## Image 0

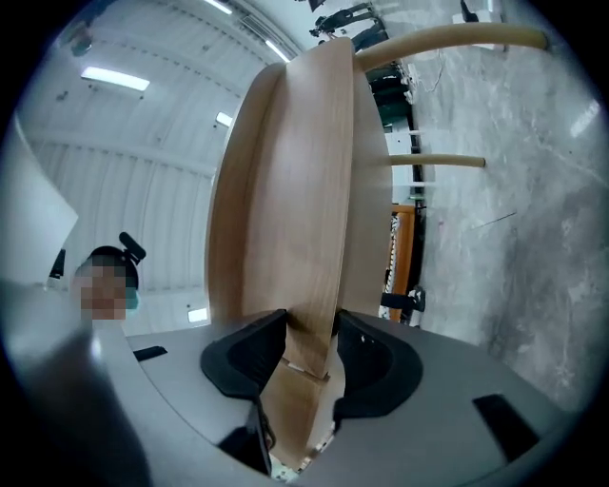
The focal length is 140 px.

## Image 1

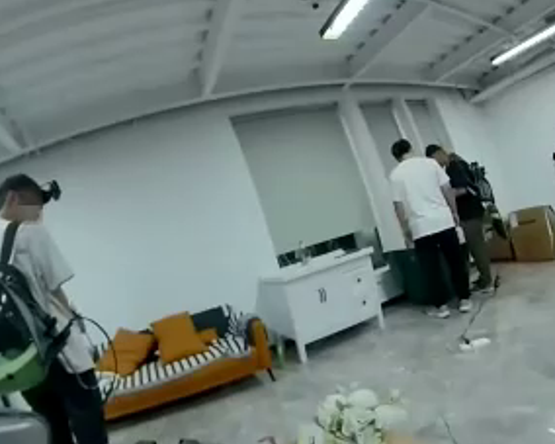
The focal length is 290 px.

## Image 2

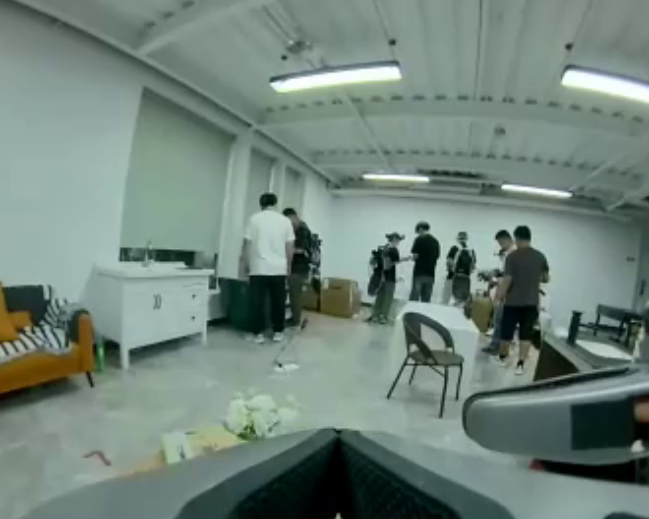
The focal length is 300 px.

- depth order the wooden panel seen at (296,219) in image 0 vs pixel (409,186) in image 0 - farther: Pixel (409,186) in image 0.
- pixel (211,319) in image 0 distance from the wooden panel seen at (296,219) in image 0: 5.4 inches.
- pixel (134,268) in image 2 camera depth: 89.6 inches.
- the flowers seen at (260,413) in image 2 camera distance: 19.8 inches.
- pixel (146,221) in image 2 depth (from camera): 110.5 inches.
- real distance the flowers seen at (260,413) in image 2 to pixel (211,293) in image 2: 127.1 inches.
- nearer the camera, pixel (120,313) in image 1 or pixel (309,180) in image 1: Pixel (120,313) in image 1.
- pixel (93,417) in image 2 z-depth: 52.2 inches.
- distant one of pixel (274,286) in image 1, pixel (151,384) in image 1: Pixel (274,286) in image 1.
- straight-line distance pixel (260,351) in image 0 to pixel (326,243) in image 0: 3.0 inches.
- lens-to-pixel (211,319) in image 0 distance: 4.9 inches.
